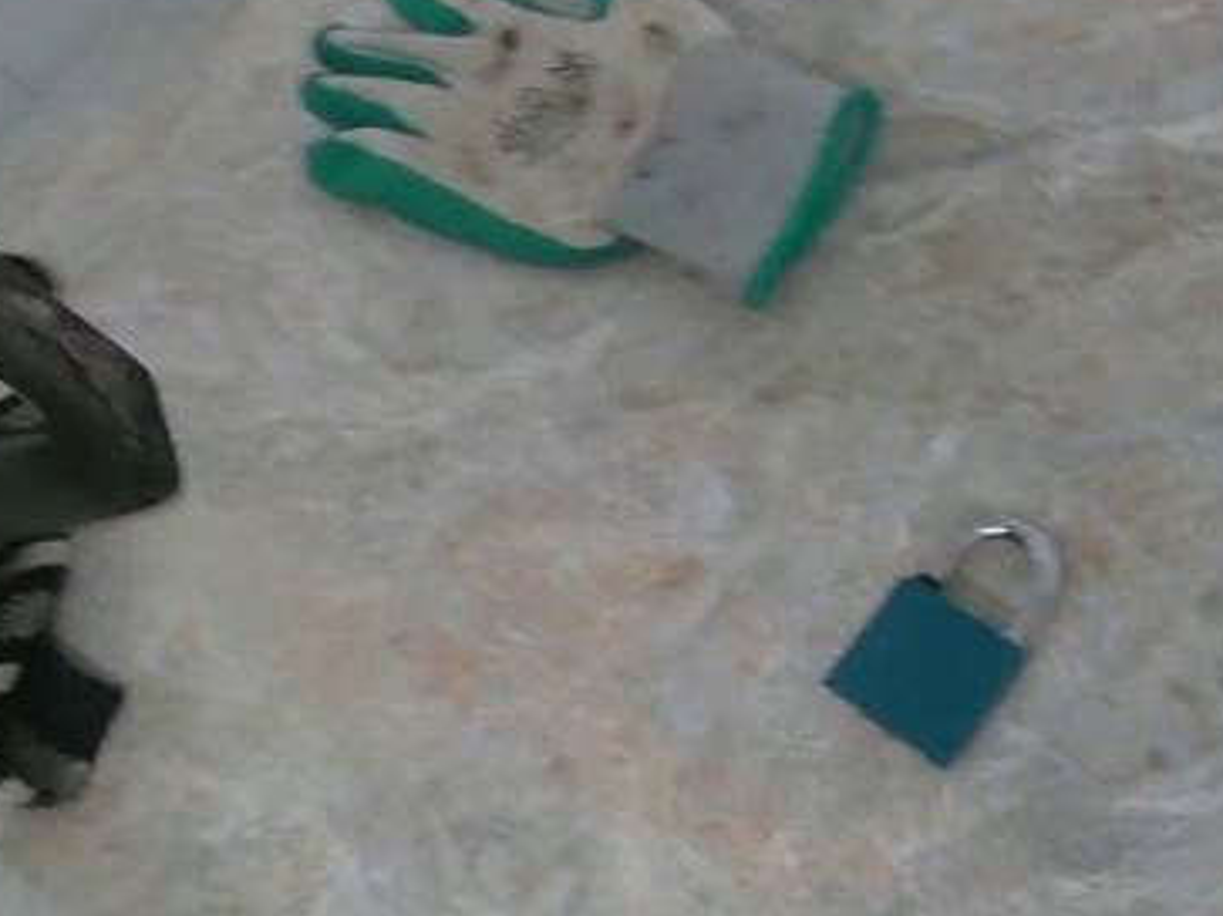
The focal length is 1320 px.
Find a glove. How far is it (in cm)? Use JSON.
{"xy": [540, 136], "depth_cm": 42.6}
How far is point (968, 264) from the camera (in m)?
0.364
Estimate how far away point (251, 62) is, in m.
0.525
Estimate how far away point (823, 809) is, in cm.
33.2
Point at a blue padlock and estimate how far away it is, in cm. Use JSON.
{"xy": [928, 668], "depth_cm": 32.0}
